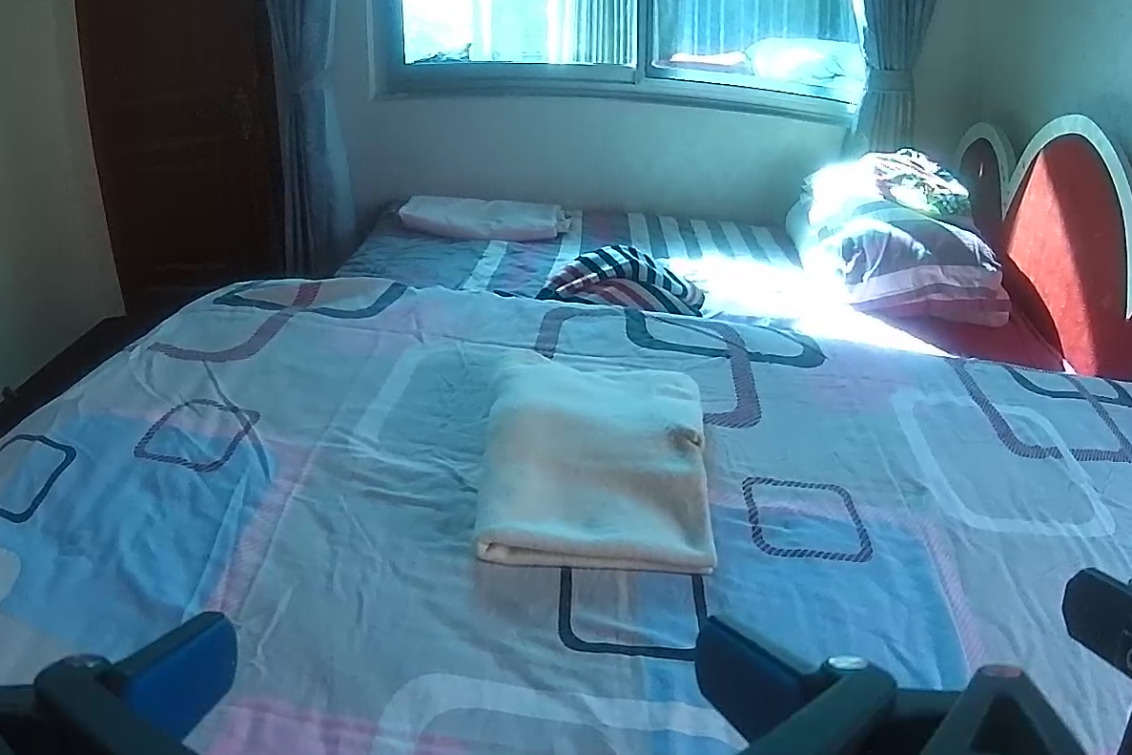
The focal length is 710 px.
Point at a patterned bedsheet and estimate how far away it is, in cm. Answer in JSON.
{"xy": [220, 492], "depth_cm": 59.2}
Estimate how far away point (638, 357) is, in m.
0.810
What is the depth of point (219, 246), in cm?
256.4
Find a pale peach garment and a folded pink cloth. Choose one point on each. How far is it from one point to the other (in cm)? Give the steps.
Pale peach garment: at (597, 469), depth ≈ 58.2 cm
Folded pink cloth: at (483, 218), depth ≈ 209.4 cm
Gap in the image plane ≈ 73.1 cm
Depth gap = 209.4 - 58.2 = 151.2 cm
Straight-line distance = √(gap in the image plane² + depth gap²) = √(73.1² + 151.2²) = 167.9 cm
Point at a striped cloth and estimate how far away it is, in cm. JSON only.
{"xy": [626, 278], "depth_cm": 133.3}
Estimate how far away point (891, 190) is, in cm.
161.1
